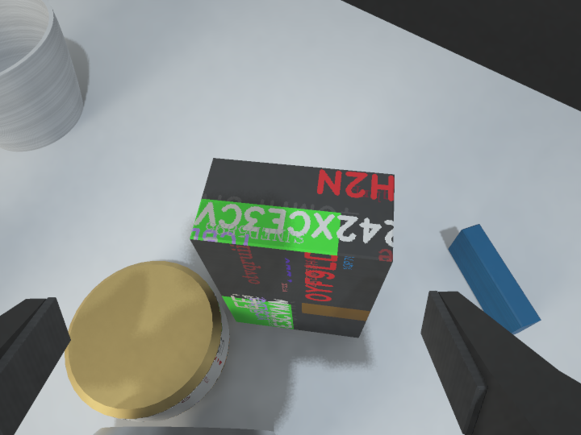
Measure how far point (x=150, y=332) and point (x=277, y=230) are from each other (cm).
11.1
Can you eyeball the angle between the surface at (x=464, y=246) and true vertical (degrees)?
0
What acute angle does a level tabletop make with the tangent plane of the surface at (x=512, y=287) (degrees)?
0
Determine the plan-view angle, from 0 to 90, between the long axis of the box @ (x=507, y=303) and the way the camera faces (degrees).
14
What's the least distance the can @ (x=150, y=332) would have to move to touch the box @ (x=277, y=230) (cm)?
0.5
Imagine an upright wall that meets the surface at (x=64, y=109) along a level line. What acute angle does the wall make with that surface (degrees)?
14
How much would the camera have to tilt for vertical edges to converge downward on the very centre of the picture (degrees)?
30
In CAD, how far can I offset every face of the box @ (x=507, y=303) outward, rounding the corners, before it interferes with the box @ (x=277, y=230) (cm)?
6.2
